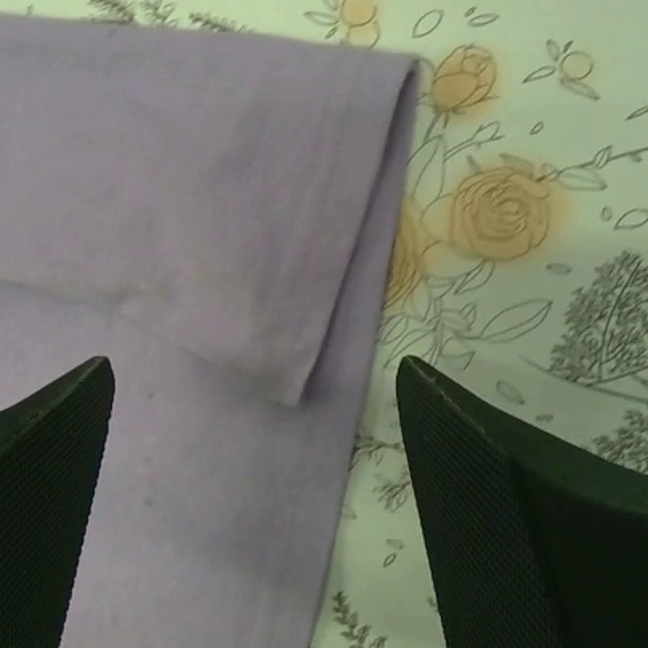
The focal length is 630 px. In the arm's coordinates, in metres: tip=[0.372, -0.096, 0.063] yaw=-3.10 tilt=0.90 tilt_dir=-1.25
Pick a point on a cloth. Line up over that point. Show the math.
Cloth: pixel (170, 202)
Where the gripper would land: (303, 350)
Error right in the image ≈ -0.048 m
Error up in the image ≈ 0.047 m
Image right, in the arm's axes = (cos(yaw), sin(yaw)) = (cos(-3.10), sin(-3.10)) = (-0.999, -0.042)
Image up, in the arm's axes = (-sin(yaw), cos(yaw)) = (0.042, -0.999)
Move = error right × image right + error up × image up = -0.048 × (-0.999, -0.042) + 0.047 × (0.042, -0.999) = (0.050, -0.045) m
New position = tip + move = (0.372, -0.096) + (0.050, -0.045) = (0.422, -0.141) m
Distance to move = √(0.050² + (-0.045)²) = 0.067 m
Already lined up (within 0.02 m)? 0.067 ≥ 0.02, so no
